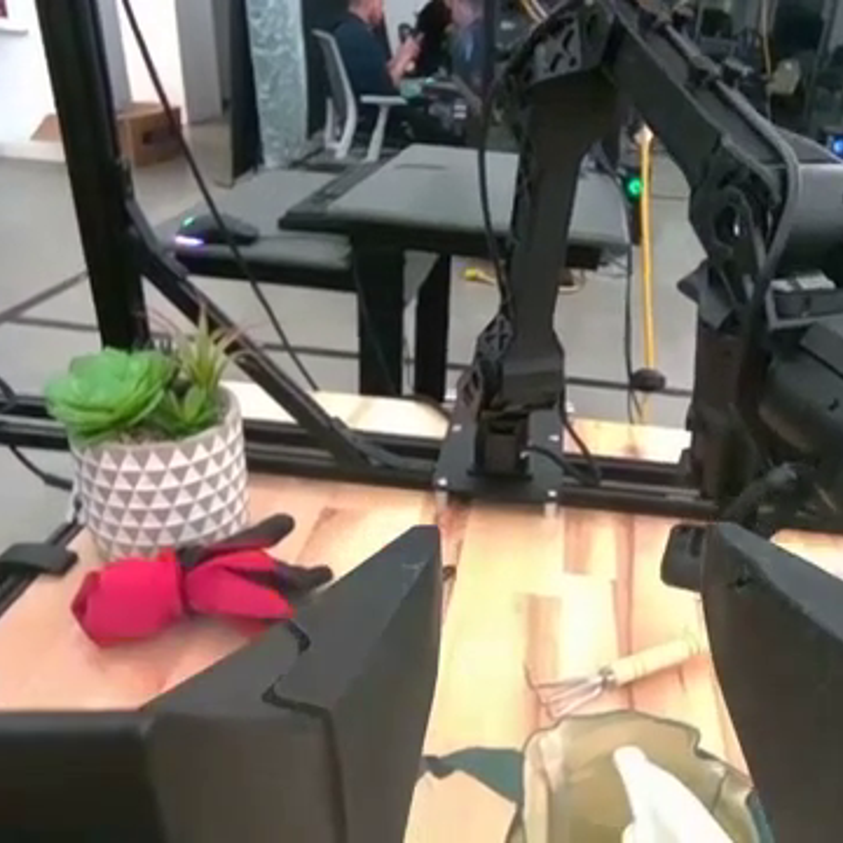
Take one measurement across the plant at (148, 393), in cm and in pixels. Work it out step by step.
Real span ≈ 7.4 cm
Endpoints: (136, 352), (163, 439)
Span in the image = sqrt((163 - 136)^2 + (439 - 352)^2) = 91 px
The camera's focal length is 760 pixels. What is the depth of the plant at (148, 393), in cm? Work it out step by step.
Depth = focal length * real span / span in the image = 760 * 7.4 / 91 = 61.8 cm
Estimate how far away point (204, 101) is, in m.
5.360
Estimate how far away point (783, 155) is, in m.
0.377
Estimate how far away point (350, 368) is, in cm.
288.6
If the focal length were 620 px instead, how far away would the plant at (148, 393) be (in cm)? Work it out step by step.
Depth = focal length * real span / span in the image = 620 * 7.4 / 91 = 50.4 cm
